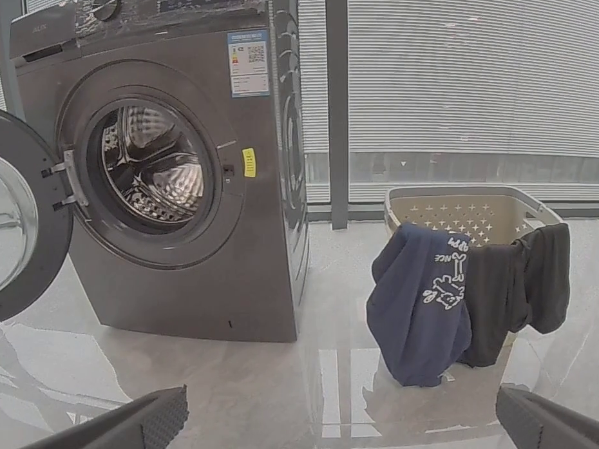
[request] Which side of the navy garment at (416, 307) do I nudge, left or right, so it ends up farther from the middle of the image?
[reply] left
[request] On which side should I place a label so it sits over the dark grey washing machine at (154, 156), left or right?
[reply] left
